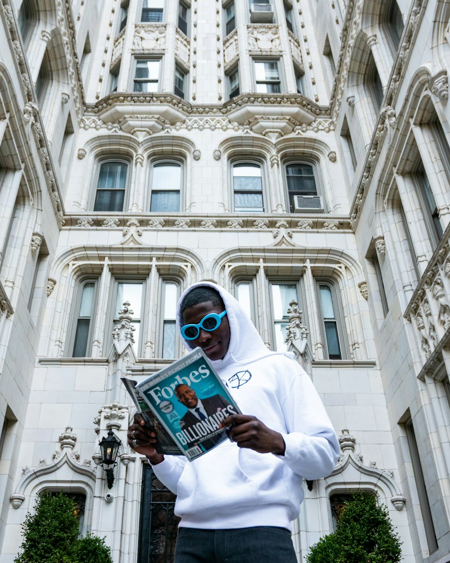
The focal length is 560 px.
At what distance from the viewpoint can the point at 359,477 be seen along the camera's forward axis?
1051 centimetres

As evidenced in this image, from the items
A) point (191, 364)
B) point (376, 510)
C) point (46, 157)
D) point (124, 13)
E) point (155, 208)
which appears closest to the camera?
point (191, 364)

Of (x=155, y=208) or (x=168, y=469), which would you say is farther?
(x=155, y=208)

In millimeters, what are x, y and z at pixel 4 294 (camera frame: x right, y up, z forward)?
(-3861, -231, 9895)

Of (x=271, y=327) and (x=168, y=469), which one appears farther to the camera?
(x=271, y=327)

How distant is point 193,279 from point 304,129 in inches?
251

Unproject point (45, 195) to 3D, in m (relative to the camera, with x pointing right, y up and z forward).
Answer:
(-4.06, 1.95, 12.78)

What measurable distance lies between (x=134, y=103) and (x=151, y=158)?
5.99ft

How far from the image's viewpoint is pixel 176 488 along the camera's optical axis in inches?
121

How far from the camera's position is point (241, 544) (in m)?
2.64

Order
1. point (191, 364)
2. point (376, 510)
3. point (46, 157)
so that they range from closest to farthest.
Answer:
point (191, 364)
point (376, 510)
point (46, 157)

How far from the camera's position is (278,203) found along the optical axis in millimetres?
14885

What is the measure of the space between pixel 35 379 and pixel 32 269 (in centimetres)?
235

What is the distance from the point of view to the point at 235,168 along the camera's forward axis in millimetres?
16502

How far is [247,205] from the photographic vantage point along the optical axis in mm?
15494

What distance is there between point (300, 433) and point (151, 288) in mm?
10862

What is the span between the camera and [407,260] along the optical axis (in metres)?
11.2

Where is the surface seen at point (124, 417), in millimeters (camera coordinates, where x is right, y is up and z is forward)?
(-1852, -2511, 10451)

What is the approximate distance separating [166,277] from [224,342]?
10.7m

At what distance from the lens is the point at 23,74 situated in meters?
11.3

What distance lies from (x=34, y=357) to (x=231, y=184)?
727 centimetres

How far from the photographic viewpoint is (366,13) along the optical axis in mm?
14037

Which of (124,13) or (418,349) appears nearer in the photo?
(418,349)
